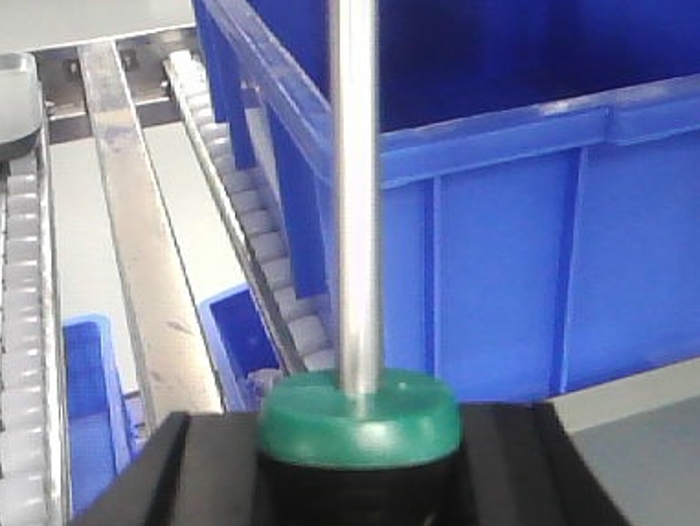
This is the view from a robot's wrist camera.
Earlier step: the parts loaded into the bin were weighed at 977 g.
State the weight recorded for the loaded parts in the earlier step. 977 g
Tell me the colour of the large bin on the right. The large bin is blue.
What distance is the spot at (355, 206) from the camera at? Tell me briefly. The camera is 10.9 cm from the spot at (355, 206).
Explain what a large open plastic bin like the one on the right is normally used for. It is normally used for storing and carrying parts or other items.
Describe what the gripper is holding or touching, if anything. At the bottom of the view, the black gripper appears to have a green and black piece with a metal rod rising from it.
